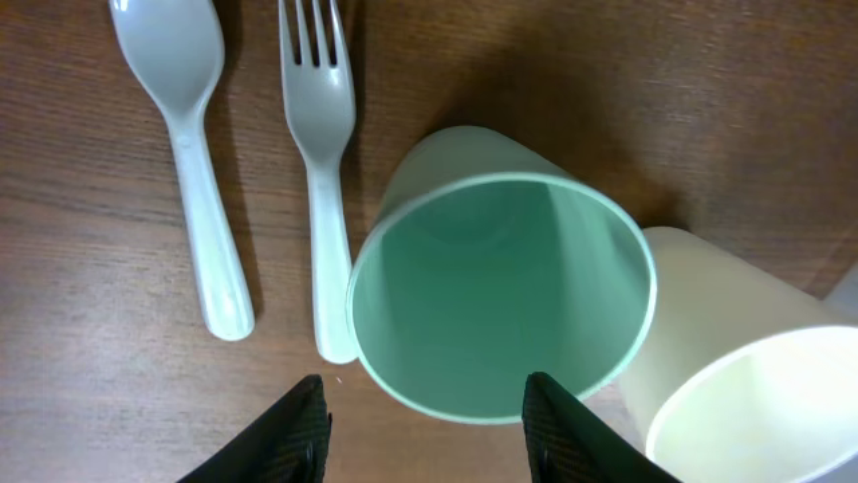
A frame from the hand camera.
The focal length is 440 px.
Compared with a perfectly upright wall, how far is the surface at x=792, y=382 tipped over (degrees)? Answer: ~10 deg.
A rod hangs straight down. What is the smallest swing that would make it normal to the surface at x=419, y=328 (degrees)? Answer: ~84 deg.
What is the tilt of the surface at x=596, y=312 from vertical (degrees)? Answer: ~9 deg.
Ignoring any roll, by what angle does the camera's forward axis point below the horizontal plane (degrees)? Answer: ~62 deg.
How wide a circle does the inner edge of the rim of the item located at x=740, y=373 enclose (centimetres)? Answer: ~7 centimetres.
